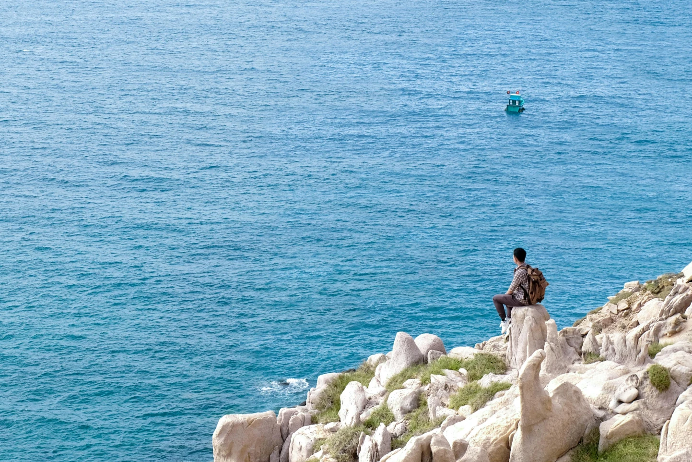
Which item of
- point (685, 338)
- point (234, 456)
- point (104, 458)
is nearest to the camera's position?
point (685, 338)

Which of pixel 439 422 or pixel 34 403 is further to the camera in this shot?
pixel 34 403

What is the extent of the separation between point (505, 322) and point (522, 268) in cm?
370

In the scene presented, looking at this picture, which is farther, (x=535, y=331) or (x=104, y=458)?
(x=104, y=458)

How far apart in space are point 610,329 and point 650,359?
985 cm

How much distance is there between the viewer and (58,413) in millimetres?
75826

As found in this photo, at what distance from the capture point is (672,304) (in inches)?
1880

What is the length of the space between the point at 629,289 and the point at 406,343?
16301 millimetres

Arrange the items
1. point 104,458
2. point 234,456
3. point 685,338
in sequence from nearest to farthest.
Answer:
point 685,338 → point 234,456 → point 104,458

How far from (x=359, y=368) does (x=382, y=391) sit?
7842mm

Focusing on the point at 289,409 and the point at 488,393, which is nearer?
the point at 488,393

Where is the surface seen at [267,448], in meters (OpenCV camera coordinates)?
(-4.01, 11.12, 50.97)

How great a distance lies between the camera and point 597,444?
35465 mm

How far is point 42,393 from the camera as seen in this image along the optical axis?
258ft

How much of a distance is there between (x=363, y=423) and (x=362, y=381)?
729 centimetres

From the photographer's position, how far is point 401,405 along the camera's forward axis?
4595cm

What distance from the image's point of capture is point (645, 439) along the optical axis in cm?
3497

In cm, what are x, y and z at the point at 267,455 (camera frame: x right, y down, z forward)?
(-404, 1150, 5100)

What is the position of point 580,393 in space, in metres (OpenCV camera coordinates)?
(8.37, 5.82, 36.14)

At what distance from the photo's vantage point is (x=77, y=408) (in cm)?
7676

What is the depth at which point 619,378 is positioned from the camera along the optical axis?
1526 inches

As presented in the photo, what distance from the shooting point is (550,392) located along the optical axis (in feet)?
117

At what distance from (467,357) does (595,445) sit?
1315cm
